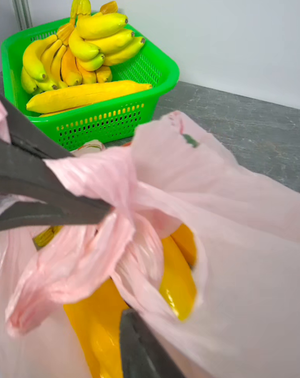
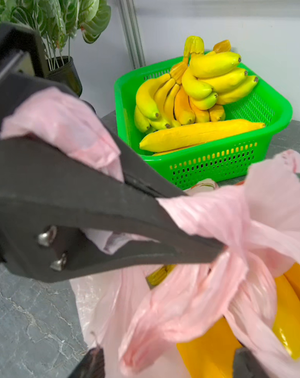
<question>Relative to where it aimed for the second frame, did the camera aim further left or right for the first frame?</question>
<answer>Right</answer>
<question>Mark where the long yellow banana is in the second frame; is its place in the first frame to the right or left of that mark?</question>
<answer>Left</answer>
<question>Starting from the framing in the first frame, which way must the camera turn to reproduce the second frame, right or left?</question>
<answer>Left</answer>
